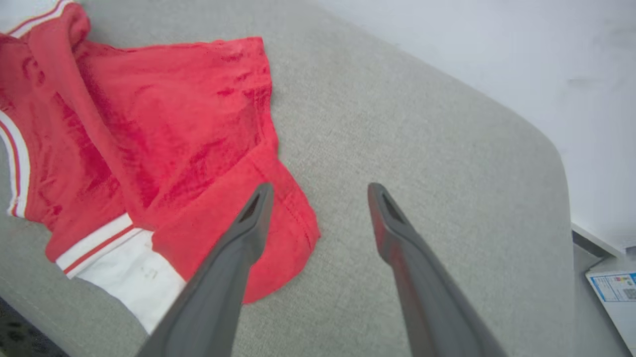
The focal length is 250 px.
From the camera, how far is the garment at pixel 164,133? 21.8 centimetres
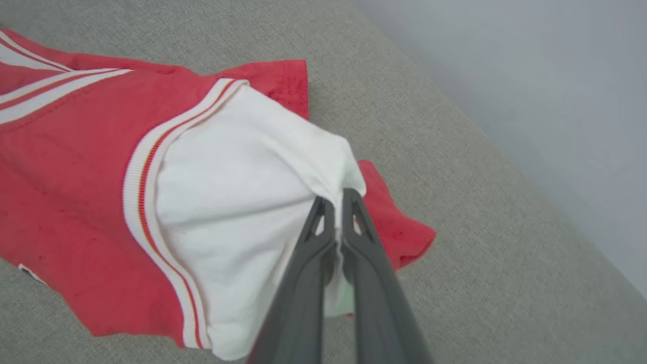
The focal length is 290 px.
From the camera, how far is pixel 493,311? 22.0 centimetres
